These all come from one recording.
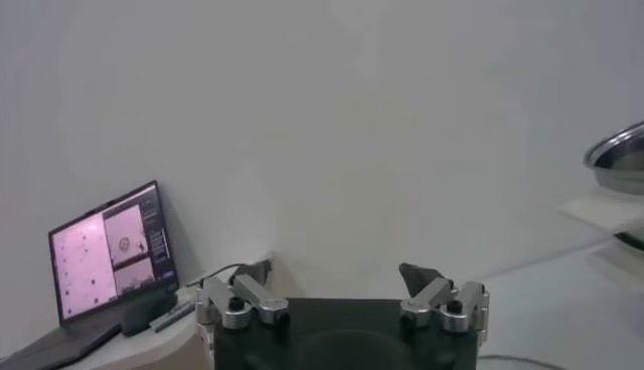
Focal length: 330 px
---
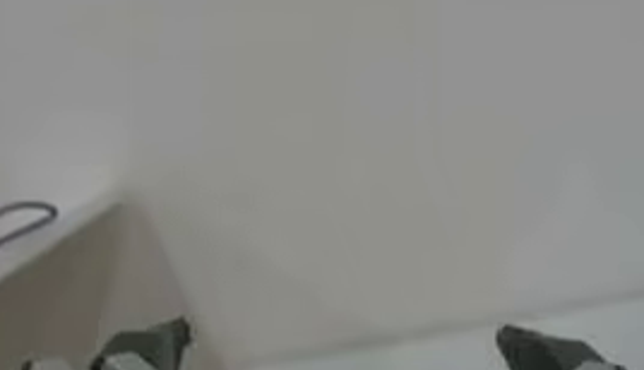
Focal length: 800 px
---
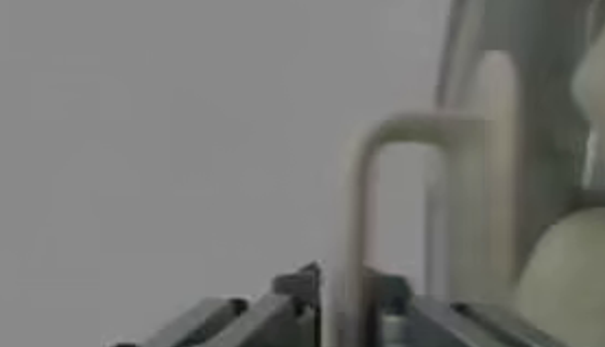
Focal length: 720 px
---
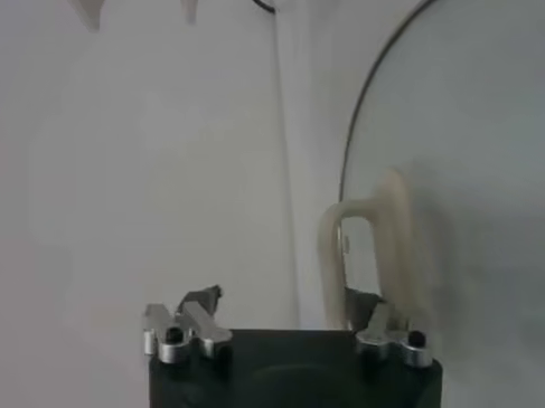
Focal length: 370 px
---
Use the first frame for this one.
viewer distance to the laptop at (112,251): 72.4 centimeters
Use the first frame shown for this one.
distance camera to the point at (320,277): 66.7 centimeters
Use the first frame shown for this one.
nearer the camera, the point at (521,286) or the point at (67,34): the point at (521,286)
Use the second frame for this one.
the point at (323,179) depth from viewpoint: 66.5 centimeters
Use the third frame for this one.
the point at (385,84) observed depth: 49.3 centimeters
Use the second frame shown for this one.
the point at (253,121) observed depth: 66.4 centimeters
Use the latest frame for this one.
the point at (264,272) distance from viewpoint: 49.2 centimeters
